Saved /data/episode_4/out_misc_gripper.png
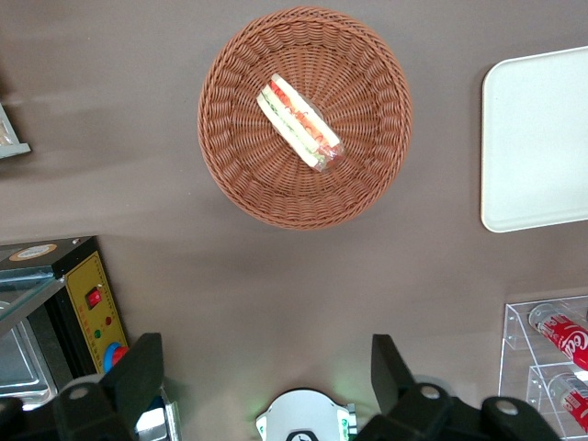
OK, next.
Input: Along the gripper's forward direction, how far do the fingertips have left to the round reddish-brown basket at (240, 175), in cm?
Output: 39
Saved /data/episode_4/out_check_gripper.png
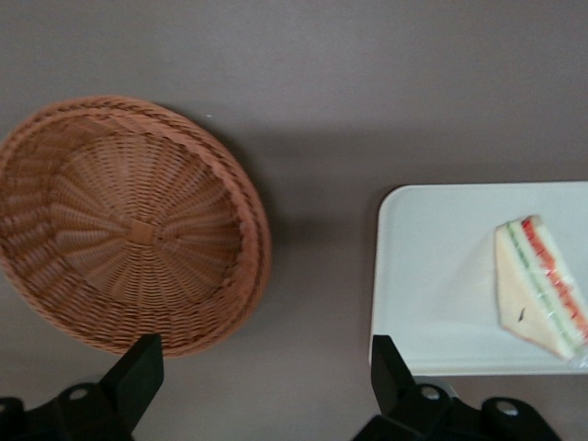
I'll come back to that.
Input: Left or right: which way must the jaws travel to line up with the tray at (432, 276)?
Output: right
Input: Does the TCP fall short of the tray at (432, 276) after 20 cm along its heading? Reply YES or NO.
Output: YES
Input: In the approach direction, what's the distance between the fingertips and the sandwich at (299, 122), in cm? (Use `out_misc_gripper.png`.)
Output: 30
